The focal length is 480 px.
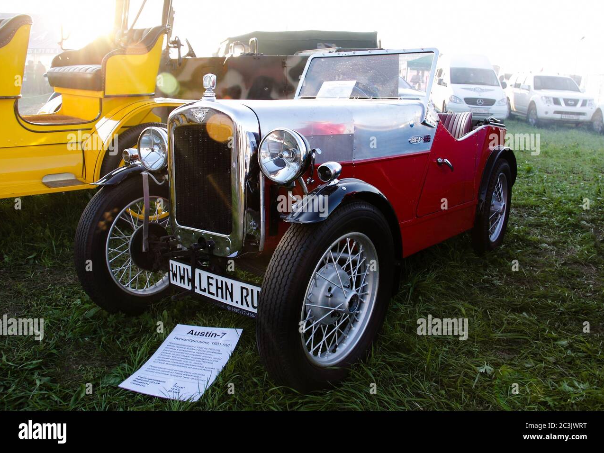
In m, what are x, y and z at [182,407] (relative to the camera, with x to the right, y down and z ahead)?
(-0.54, 0.82, 2.21)

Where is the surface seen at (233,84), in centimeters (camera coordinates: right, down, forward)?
(-101, -209, 711)

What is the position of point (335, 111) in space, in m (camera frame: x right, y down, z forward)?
(0.18, -0.63, 2.66)

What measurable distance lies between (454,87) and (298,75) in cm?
695

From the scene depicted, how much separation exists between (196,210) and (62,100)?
333 cm

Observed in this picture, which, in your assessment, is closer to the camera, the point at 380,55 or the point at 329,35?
the point at 380,55

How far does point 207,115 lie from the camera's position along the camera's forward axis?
2.43 meters

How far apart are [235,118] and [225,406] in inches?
53.3

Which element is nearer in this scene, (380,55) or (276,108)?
(276,108)

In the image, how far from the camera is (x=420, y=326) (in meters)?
2.96

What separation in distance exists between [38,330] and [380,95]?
2.63m

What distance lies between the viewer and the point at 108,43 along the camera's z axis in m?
5.03

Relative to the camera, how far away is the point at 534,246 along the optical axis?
4376mm

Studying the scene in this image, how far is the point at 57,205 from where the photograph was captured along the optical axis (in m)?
4.68

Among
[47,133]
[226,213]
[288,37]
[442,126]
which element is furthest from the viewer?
[288,37]

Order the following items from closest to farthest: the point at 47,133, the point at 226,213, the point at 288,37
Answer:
the point at 226,213 → the point at 47,133 → the point at 288,37

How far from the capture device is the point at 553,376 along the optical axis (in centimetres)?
253

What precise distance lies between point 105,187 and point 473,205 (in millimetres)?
2753

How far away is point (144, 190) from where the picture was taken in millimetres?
2826

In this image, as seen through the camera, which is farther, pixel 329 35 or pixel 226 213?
pixel 329 35

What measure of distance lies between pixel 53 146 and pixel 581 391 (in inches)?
161

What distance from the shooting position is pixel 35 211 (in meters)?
4.52

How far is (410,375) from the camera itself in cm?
249
